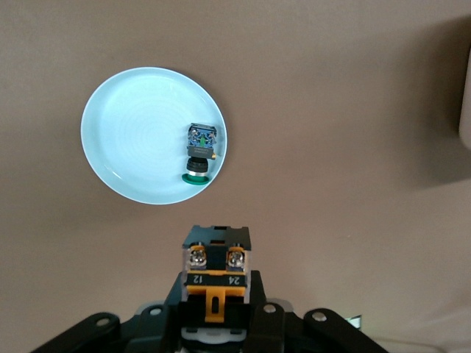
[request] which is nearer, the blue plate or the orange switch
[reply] the orange switch
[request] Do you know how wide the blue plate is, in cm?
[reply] 18.6 cm
